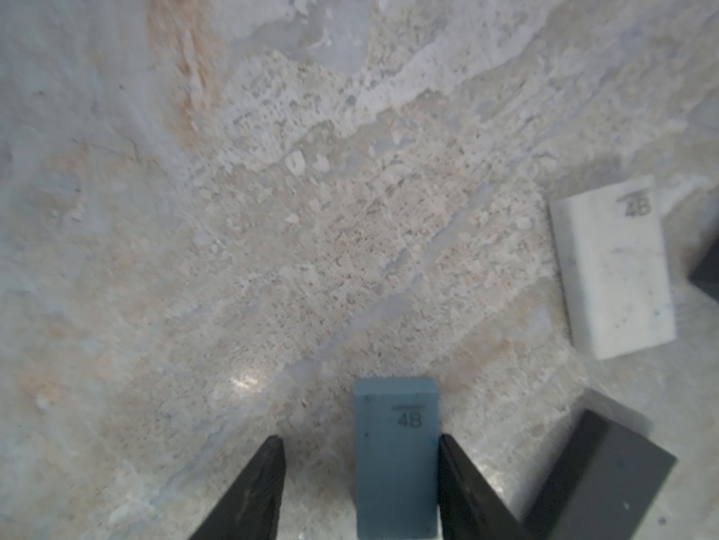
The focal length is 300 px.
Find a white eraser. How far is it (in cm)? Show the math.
Location: (608, 237)
Edges: (600, 188), (629, 352)
Span in pixels = √((629 − 600)² + (352 − 188)²) = 167 px
Physical span ≈ 4.4 cm
Depth = focal length × physical span / span in pixels = 300 × 4.4 / 167 = 7.9 cm
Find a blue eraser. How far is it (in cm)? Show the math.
Location: (396, 403)
Edges: (355, 459), (438, 457)
Span in pixels = √((438 − 355)² + (459 − 457)²) = 83 px
Physical span ≈ 2.3 cm
Depth = focal length × physical span / span in pixels = 300 × 2.3 / 83 = 8.3 cm
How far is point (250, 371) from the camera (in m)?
0.095
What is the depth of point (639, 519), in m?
0.089
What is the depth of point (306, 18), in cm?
8.5
